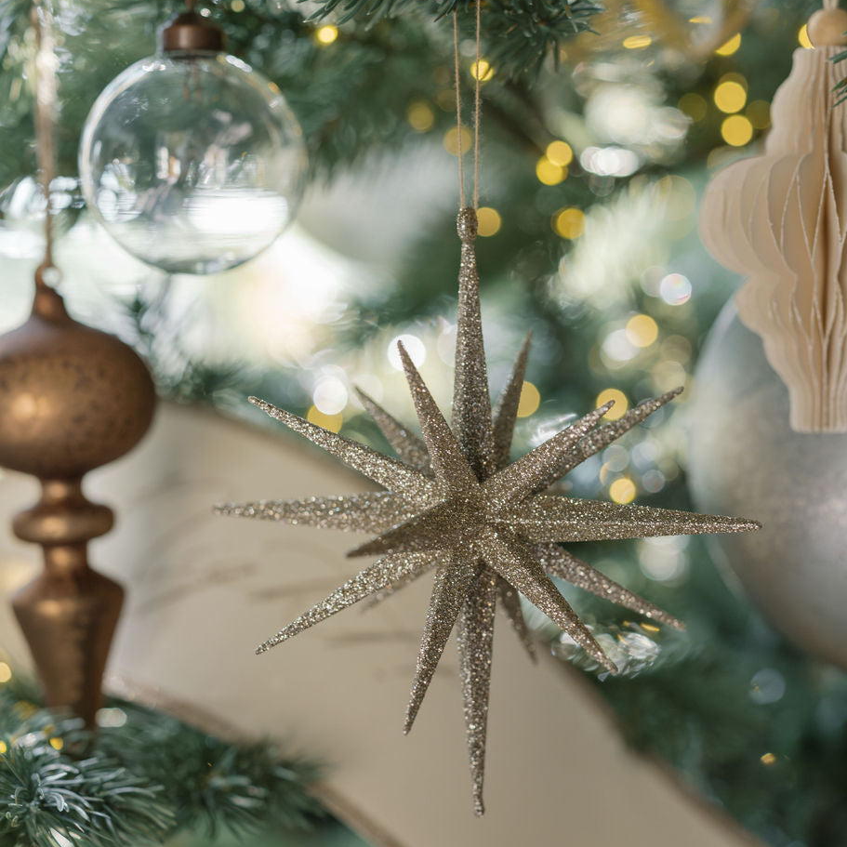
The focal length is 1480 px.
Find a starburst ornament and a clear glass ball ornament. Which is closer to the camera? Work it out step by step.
Starburst ornament: at (474, 518), depth ≈ 33.2 cm
Clear glass ball ornament: at (191, 161), depth ≈ 37.1 cm
Compare the depths: 33.2 < 37.1
Closer: starburst ornament
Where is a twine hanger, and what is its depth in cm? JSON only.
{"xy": [465, 208], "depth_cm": 35.1}
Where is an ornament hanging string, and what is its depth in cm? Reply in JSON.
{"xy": [45, 125], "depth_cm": 40.1}
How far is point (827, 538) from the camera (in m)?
0.369
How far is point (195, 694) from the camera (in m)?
0.456
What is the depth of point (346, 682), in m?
0.457
